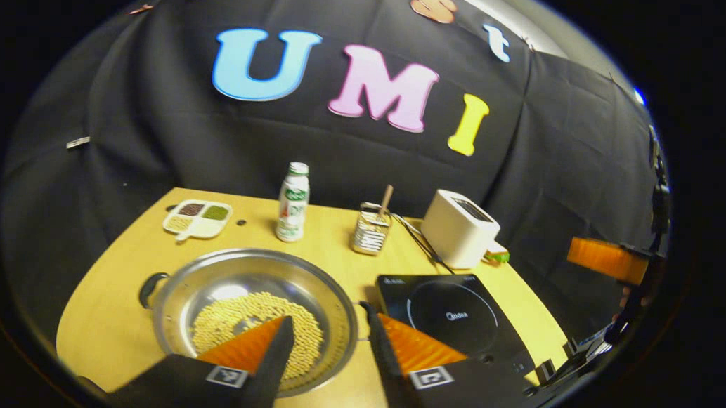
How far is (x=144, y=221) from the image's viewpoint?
0.363 m

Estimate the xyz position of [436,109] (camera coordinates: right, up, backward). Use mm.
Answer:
(290, 405, -753)

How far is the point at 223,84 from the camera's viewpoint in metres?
0.502

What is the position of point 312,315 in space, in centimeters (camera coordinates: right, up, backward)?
(-7.5, -20.2, -31.0)

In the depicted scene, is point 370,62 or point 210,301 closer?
point 210,301

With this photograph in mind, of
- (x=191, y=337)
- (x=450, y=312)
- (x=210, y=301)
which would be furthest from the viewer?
(x=450, y=312)

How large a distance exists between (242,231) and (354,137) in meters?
0.495

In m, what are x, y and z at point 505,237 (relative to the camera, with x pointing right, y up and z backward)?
(0.747, -0.178, -0.986)

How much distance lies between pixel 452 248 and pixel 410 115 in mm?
527

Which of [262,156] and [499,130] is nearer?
[262,156]

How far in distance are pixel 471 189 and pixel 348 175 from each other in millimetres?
596

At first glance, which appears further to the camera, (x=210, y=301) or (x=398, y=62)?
(x=398, y=62)

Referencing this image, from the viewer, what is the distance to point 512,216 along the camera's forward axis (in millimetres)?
987

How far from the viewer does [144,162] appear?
1.572ft

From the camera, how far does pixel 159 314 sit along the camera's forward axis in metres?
0.160

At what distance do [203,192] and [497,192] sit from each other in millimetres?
1255

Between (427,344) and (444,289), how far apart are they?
1.122 ft

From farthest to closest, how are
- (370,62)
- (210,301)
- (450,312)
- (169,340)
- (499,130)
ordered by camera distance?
(499,130), (370,62), (450,312), (210,301), (169,340)

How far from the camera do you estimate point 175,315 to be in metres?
0.192

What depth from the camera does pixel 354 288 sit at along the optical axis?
1.380 feet

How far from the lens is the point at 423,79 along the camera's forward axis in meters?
0.687

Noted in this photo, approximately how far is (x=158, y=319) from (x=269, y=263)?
0.702ft

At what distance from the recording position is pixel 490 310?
35.5cm
